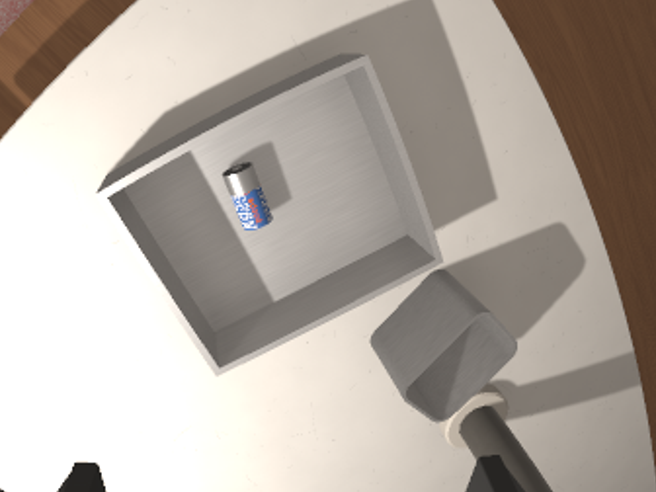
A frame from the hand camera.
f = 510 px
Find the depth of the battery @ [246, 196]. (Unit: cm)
40 cm.
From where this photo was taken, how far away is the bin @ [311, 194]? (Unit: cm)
44 cm.
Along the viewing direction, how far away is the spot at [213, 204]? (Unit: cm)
42 cm.
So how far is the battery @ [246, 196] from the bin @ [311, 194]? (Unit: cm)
6 cm.
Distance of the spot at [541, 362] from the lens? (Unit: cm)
60 cm.
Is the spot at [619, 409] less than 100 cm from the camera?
Yes.
